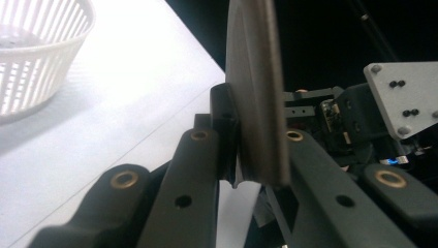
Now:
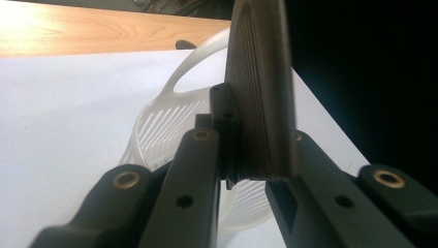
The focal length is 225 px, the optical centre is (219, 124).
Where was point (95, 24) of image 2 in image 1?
out of view
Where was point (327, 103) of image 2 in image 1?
[202, 36]
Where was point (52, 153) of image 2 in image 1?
out of view
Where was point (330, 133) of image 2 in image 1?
[196, 58]
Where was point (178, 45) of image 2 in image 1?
out of view
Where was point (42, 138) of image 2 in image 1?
out of view
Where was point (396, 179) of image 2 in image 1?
on the gripper
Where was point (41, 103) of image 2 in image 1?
out of view
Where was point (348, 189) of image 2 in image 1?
on the gripper
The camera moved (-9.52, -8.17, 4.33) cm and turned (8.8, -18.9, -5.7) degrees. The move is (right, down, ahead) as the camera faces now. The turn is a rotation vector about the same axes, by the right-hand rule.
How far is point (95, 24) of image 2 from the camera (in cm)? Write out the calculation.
Same point in image 1: out of view, so can't triangulate
Depth ≈ 29.0 cm
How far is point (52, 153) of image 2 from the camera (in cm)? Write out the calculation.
Same point in image 1: out of view, so can't triangulate
Depth ≈ 17.0 cm
